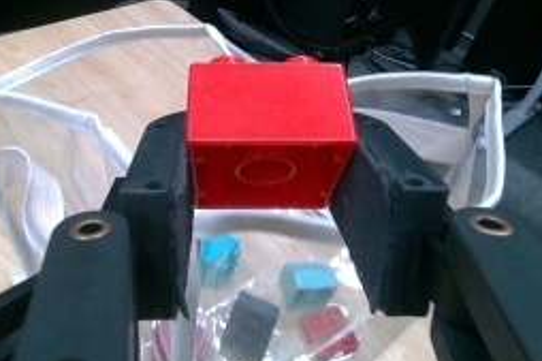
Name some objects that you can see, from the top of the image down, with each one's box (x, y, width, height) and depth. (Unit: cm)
1. clear mesh bag: [348, 73, 158, 134]; 28.2 cm
2. light blue toy block: [201, 235, 40, 51]; 34.3 cm
3. light blue toy block: [280, 263, 57, 47]; 33.1 cm

